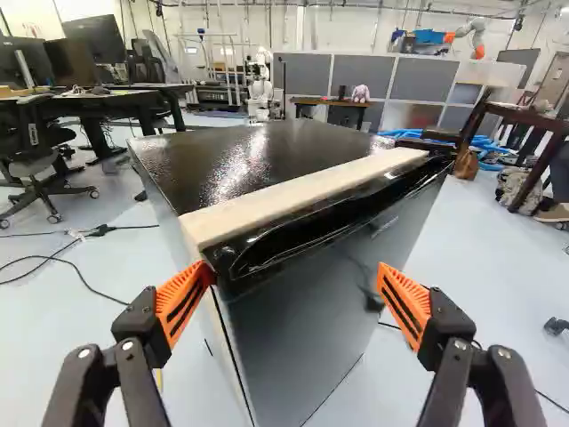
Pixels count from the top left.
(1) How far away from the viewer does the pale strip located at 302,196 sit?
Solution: Roughly 229 mm.
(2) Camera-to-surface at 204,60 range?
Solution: 5158 mm or so.
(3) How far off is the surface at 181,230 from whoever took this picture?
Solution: About 197 mm from the camera.
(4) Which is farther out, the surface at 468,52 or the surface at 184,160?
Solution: It would be the surface at 468,52.
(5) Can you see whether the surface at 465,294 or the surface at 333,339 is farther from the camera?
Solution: It's the surface at 465,294.
